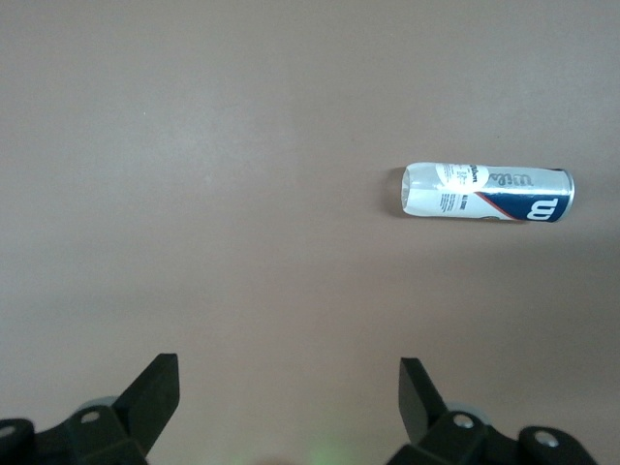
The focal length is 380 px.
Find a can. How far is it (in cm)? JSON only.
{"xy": [438, 189], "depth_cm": 49.3}
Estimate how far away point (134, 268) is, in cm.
62.0
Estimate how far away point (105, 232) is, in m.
0.611
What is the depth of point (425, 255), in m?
0.584
